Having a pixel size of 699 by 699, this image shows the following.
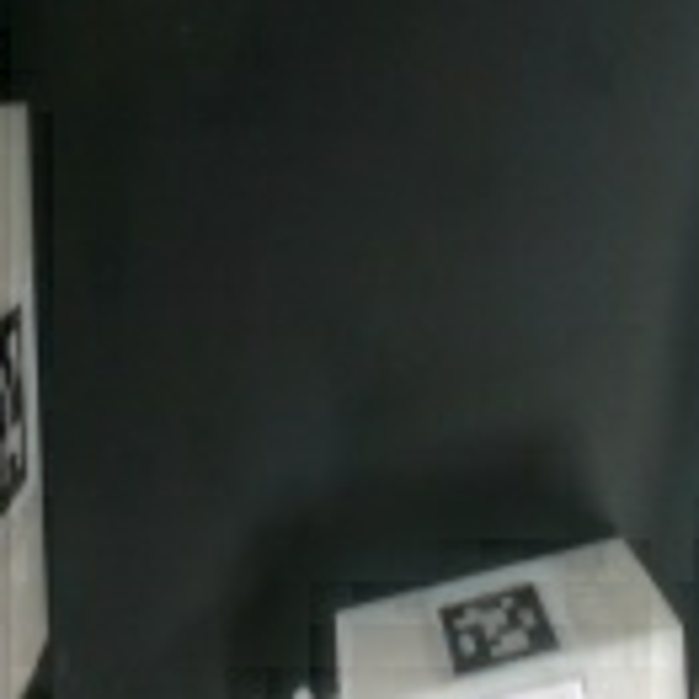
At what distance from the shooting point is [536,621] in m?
0.164

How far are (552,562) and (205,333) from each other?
3.06 inches

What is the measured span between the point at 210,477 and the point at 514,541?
6.5 cm

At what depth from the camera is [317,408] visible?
0.576 ft

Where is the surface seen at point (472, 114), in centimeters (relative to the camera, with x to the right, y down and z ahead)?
(2.5, -2.7, 17.1)

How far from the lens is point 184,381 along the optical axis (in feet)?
0.569

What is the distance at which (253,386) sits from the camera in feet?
0.572

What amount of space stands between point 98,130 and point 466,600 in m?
0.092

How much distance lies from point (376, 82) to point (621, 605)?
75 millimetres

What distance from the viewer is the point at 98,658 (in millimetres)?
178

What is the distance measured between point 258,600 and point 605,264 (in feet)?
0.273

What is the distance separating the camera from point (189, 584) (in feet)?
0.584

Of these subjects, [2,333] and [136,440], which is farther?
[136,440]

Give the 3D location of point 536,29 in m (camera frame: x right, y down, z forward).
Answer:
(0.038, -0.037, 0.170)

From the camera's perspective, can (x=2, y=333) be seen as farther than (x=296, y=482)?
No

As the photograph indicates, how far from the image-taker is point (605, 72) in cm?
17.1

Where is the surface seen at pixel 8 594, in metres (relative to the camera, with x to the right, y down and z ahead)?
(-0.062, 0.025, 0.154)

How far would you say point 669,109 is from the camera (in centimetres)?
17.3

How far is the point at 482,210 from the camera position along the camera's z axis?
0.173 metres

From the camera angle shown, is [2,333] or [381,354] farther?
[381,354]
